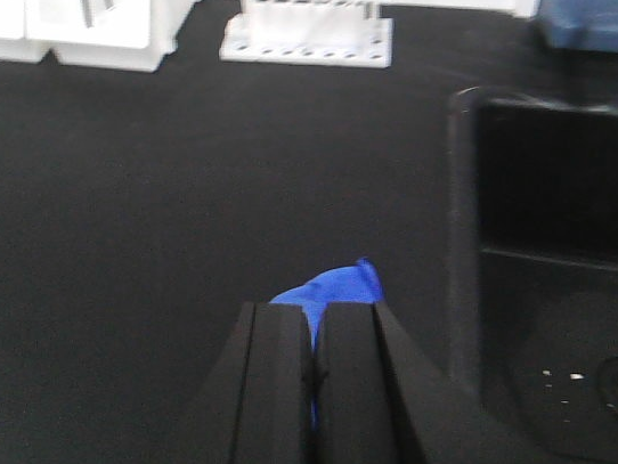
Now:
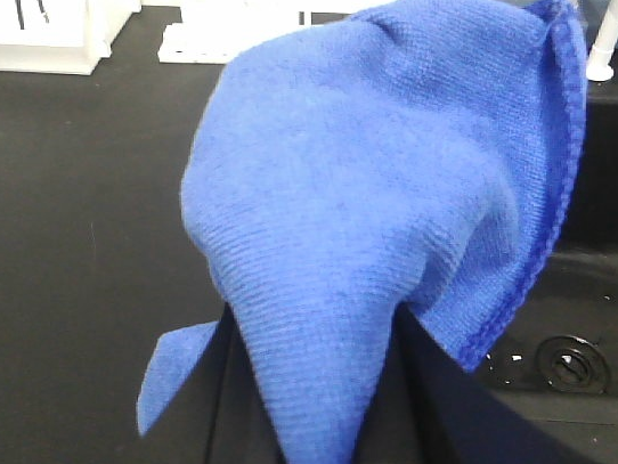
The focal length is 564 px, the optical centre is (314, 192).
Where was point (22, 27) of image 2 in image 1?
[89, 25]
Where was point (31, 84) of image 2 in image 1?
[98, 82]
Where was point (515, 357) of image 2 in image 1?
[575, 375]
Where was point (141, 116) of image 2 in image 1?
[205, 121]
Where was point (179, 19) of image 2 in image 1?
[242, 10]
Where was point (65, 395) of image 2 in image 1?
[132, 423]
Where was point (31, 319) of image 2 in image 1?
[100, 340]
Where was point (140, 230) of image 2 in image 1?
[203, 249]
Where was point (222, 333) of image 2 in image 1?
on the gripper
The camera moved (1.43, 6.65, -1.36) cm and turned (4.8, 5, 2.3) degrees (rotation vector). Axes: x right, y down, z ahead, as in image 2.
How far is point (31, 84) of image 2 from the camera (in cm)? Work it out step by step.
Same point in image 1: (98, 82)
Lens distortion: small
With the camera's turn undone = (98, 82) rotated by (-4.8, -5, -2.3) degrees = (39, 137)
Disparity in y = 137 - 84 = 53 px
Pixels from centre = 137 - 192 = -55 px
Depth = (focal length * move down - pixels from centre * move ahead) / disparity = (564 * 6.65 - (-55) * (-1.36)) / 53 = (3750.6 - 74.8) / 53 = 3675.8 / 53 = 69.4 cm
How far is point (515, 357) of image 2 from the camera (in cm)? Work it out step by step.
Same point in image 1: (575, 375)
Lens distortion: small
With the camera's turn undone = (575, 375) rotated by (-4.8, -5, -2.3) degrees = (532, 411)
Disparity in y = 411 - 357 = 54 px
Pixels from centre = 411 - 192 = 219 px
Depth = (focal length * move down - pixels from centre * move ahead) / disparity = (564 * 6.65 - 219 * (-1.36)) / 54 = (3750.6 - (-297.84)) / 54 = 4048.44 / 54 = 75.0 cm
